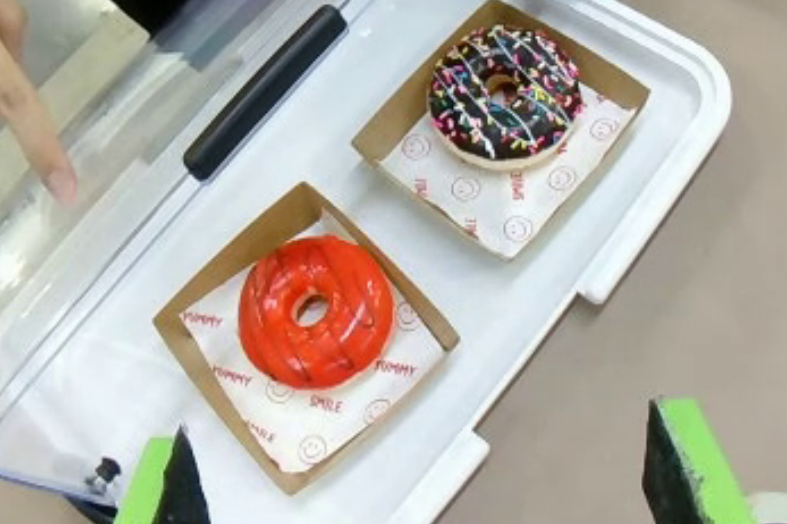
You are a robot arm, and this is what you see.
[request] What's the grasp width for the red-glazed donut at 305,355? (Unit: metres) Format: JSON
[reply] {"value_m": 0.087}
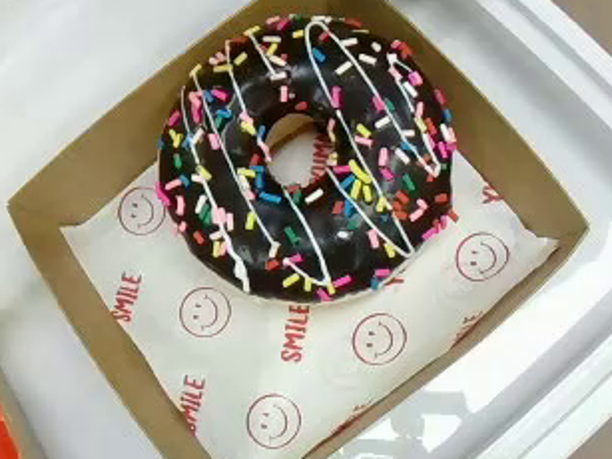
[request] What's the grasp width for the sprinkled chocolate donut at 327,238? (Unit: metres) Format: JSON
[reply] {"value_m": 0.090}
